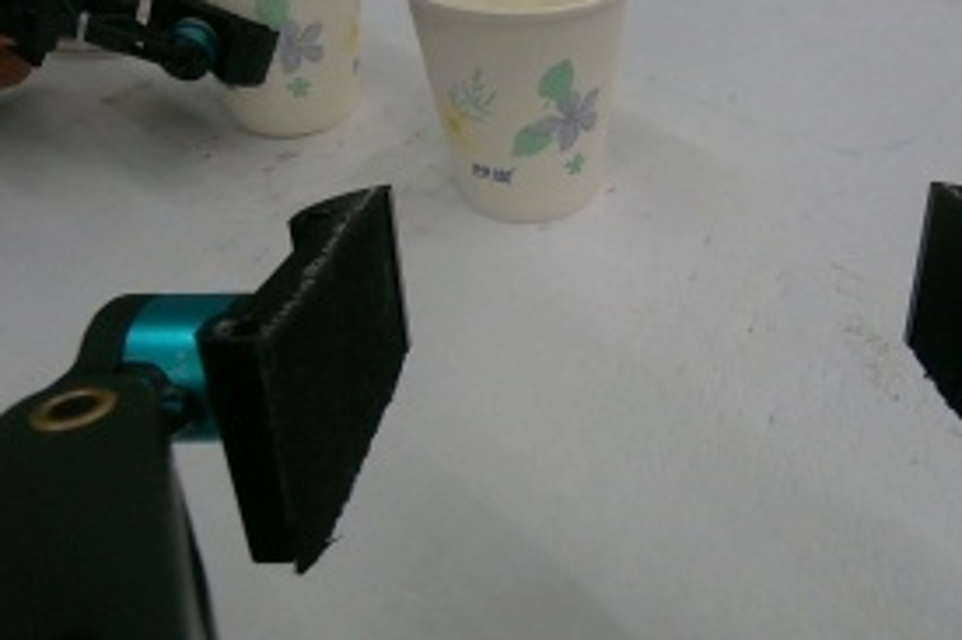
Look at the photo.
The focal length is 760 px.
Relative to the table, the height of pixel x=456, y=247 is 0 cm.
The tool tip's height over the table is 9 cm.
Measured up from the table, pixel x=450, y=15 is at 8 cm.
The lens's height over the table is 17 cm.
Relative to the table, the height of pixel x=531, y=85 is 6 cm.
